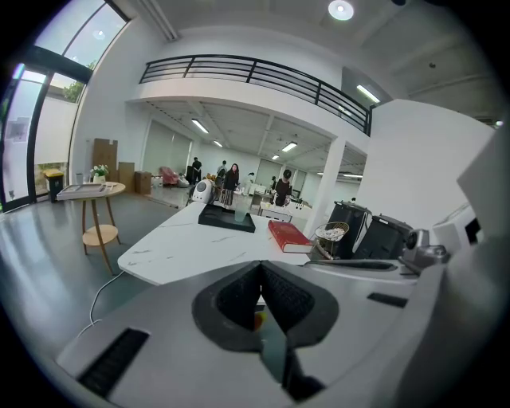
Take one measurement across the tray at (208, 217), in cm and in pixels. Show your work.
True span ≈ 32.0 cm
Edges: (201, 213), (253, 223)
Apparent span = √((253 − 201)² + (223 − 213)²) = 53 px
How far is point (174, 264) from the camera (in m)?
0.294
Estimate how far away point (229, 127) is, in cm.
391.4
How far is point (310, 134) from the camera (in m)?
2.895
